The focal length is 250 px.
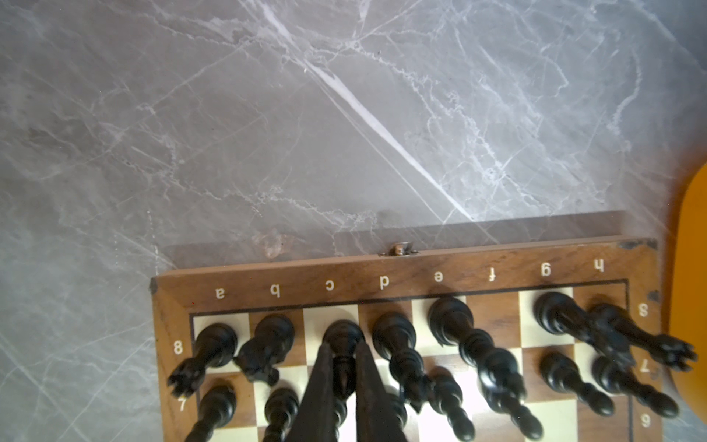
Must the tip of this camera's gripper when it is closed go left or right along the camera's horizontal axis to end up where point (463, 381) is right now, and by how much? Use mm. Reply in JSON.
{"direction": "right", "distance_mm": 57}

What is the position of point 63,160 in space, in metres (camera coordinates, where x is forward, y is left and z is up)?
(0.127, 0.144, 0.027)

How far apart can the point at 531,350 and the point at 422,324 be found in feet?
0.177

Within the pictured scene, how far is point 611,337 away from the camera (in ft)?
0.294

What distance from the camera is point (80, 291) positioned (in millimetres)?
129

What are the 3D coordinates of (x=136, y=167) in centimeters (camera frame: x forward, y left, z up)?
(12.8, 10.7, 2.4)

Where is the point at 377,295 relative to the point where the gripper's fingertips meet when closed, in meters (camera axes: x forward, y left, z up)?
(0.022, -0.016, 0.016)

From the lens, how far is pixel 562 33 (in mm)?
129

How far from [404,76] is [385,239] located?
0.262ft

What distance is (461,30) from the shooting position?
12.8cm

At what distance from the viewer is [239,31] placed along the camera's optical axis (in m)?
0.126

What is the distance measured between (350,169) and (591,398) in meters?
0.135

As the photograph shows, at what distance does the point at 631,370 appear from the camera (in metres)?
0.113

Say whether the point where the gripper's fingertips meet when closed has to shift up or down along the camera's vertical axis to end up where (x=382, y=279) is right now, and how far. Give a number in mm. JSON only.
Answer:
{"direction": "up", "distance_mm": 23}

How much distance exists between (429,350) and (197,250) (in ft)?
0.410

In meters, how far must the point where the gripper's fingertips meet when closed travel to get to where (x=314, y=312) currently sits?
0.027

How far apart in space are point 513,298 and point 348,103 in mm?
120

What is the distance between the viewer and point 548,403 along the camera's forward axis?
0.389ft

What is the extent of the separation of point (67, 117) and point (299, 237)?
5.15 inches

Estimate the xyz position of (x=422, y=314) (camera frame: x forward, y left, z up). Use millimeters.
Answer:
(117, -36, -43)

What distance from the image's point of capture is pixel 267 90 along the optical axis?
0.418 feet

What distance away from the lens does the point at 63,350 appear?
0.130 metres
